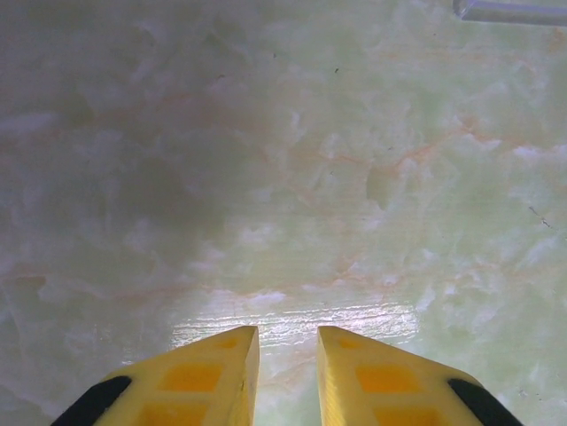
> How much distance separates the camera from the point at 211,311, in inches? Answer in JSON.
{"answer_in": 6.3}
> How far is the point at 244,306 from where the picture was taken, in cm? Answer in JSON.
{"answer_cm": 16.2}
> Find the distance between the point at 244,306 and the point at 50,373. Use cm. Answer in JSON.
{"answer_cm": 8.8}
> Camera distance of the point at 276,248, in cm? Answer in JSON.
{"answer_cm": 16.1}
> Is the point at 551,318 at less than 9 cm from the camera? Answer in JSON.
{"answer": false}
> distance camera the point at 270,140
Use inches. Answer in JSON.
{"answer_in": 6.1}
